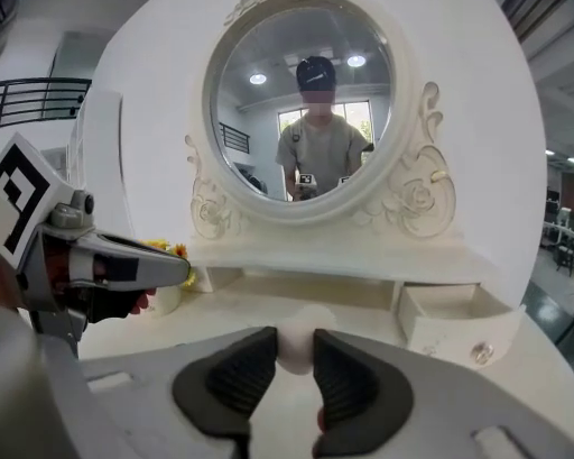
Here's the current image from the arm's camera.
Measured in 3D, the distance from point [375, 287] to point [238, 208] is thirty-seven centimetres.
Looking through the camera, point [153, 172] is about fifty-one centimetres away.
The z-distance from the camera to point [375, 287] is thirty-two centimetres.
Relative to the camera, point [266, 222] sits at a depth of forty-one centimetres.
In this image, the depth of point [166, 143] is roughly forty-six centimetres.
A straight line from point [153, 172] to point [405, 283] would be seventy-eight centimetres long.
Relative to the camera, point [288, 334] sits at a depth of ten centimetres.
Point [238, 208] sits forty-two centimetres from the camera.
